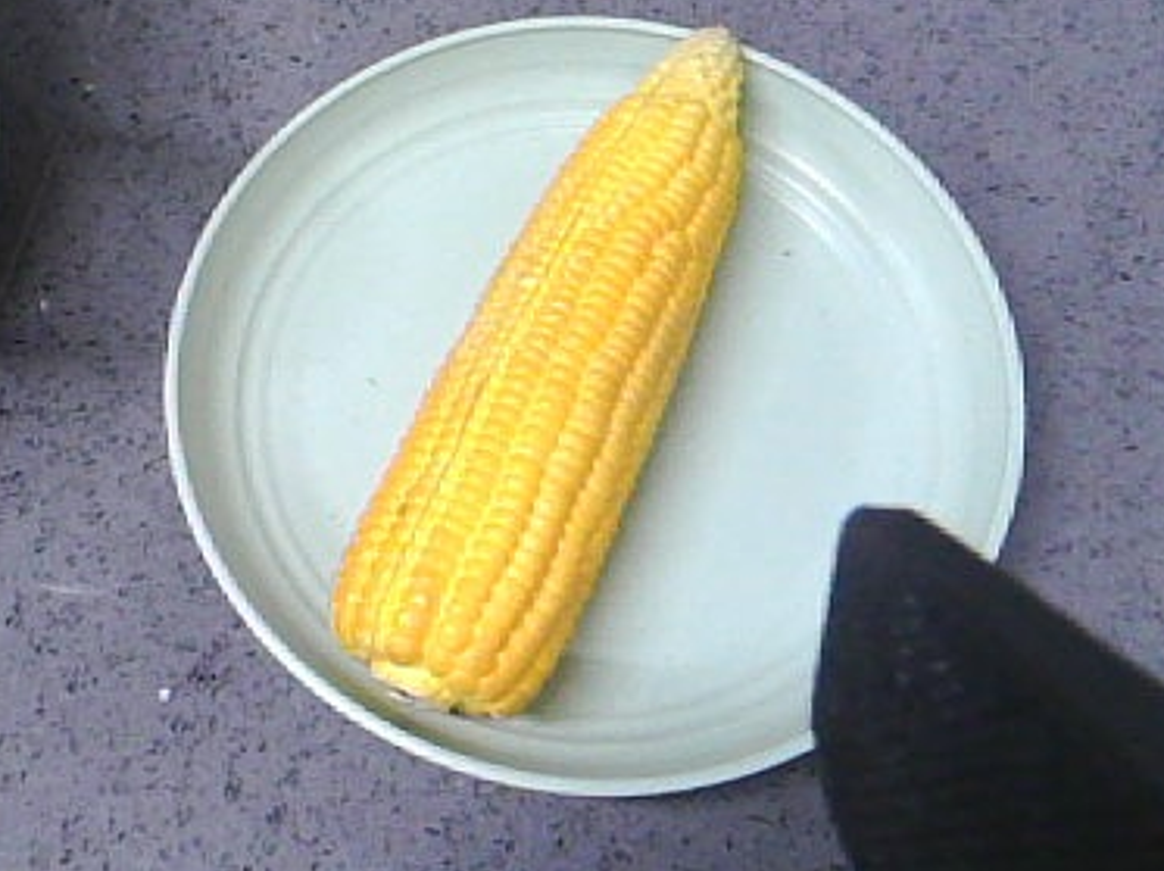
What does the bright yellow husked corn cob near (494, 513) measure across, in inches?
2 inches

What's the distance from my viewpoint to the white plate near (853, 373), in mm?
374 millimeters

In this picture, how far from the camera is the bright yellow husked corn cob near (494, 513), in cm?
33 centimeters

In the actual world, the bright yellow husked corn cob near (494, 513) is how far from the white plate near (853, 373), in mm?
105 millimeters

